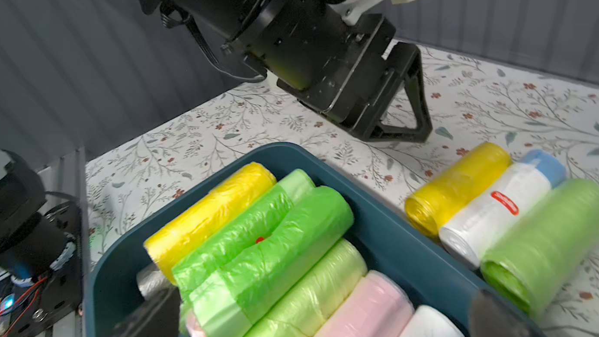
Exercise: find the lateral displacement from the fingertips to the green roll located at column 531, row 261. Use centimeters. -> Right by 16.4 cm
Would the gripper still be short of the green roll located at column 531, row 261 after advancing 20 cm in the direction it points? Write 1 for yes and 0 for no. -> 0
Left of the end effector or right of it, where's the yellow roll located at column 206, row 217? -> Left
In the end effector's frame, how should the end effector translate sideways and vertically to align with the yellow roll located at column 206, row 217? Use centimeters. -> Left by 12.1 cm; down by 10.3 cm
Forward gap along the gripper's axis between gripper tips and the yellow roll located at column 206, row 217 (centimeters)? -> Around 16.1 cm
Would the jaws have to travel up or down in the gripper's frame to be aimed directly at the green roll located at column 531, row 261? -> Down
